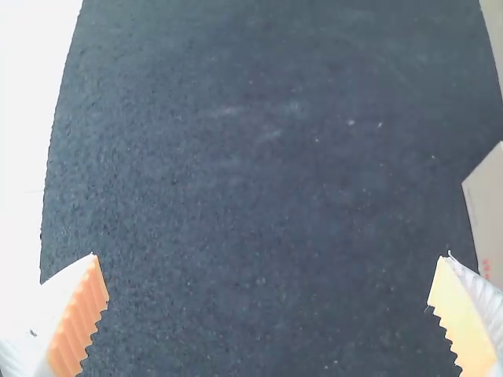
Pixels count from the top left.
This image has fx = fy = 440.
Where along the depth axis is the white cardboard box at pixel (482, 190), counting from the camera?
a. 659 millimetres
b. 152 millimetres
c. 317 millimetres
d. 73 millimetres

c.

